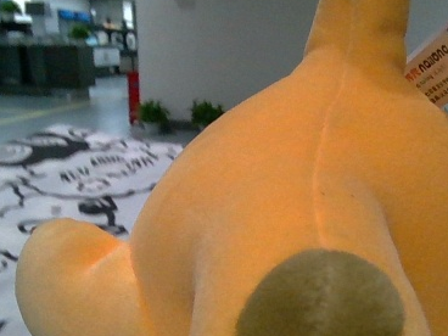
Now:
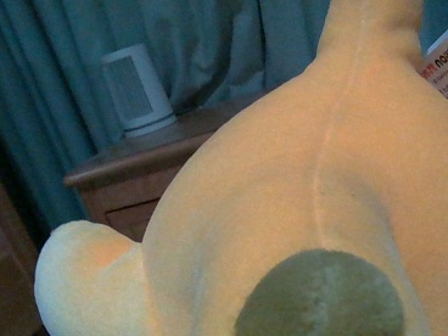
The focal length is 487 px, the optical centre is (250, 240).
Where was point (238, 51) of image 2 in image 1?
hidden
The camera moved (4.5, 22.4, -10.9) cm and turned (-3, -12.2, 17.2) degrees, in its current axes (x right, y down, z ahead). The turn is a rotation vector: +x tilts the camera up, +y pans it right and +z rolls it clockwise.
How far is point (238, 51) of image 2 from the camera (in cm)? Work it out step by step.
Same point in image 1: hidden, so can't triangulate
Depth ≈ 104.7 cm
